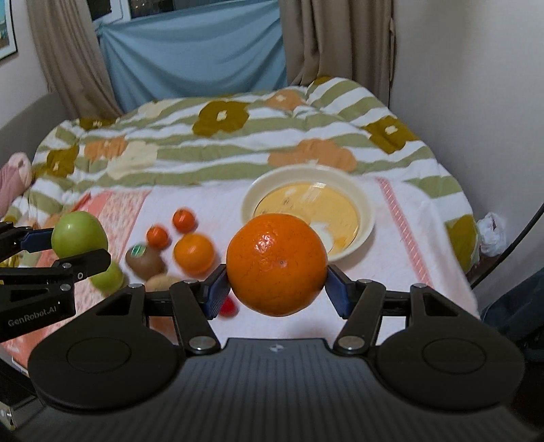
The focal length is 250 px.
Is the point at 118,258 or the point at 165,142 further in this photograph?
the point at 165,142

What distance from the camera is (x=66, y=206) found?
77.5cm

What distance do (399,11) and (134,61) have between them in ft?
5.267

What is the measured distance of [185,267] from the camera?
0.314 m

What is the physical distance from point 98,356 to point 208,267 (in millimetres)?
290

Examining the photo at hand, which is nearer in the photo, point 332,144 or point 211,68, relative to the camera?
point 332,144

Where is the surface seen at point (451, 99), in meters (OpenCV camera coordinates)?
(0.746, -0.464, 0.803)

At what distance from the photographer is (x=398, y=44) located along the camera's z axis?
1.061 m

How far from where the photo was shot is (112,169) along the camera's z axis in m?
0.876

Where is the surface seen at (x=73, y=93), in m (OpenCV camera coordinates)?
(-1.306, -0.750, 1.123)

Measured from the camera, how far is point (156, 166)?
2.826 ft

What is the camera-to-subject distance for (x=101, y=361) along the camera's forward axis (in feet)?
0.133

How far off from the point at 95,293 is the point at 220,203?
0.875ft

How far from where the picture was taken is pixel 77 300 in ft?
0.970

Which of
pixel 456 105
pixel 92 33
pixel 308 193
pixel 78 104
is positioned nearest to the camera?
pixel 308 193

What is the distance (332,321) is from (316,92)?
115.8cm

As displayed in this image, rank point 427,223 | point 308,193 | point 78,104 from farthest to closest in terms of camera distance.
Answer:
point 78,104, point 308,193, point 427,223

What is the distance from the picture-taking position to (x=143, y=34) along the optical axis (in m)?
1.124

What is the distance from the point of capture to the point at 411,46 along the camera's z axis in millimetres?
958

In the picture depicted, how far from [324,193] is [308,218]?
0.199 ft

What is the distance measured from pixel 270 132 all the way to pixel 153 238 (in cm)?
65.3

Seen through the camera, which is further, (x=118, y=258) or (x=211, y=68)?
(x=211, y=68)

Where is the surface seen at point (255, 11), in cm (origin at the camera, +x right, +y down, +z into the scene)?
(-11.4, -114.7, 113.8)
